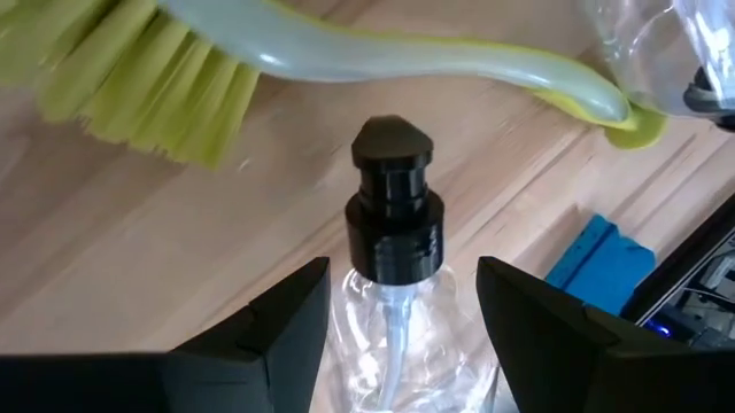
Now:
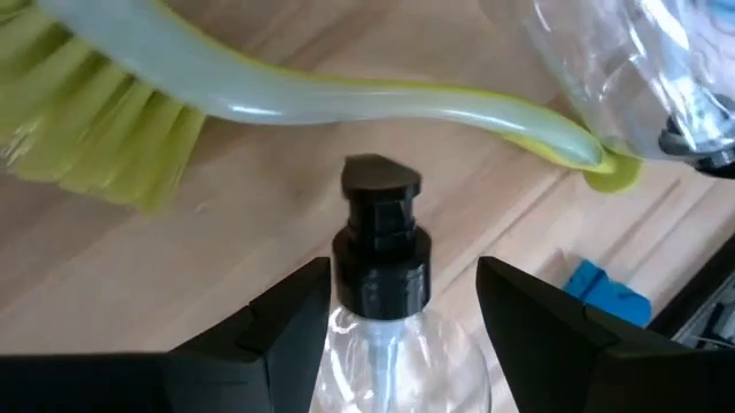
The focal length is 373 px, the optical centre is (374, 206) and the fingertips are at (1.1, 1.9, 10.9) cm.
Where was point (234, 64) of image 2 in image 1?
[279, 18]
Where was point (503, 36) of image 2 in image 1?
out of view
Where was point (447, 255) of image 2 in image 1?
[467, 211]
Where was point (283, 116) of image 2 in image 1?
[323, 73]
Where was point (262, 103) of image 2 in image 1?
[306, 60]
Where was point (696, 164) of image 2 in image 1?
[718, 120]
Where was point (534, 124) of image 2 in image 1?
[561, 79]
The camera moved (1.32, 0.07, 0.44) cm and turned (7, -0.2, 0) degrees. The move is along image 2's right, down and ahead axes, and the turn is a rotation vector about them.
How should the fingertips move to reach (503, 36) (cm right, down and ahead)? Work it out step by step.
Match in image 1: out of view, so can't triangulate
Estimated depth: about 15.2 cm
Right of the camera = (x - centre x) * depth / focal length = (503 - 374) * 15.2 / 373 = 5.3 cm
Down from the camera = (y - centre y) * depth / focal length = (36 - 206) * 15.2 / 373 = -6.9 cm
Offset = (right, down, depth) - fingertips = (5.3, -6.9, 15.2) - (1.1, 1.9, 10.9) = (4.2, -8.8, 4.3) cm
Between the fingers? no
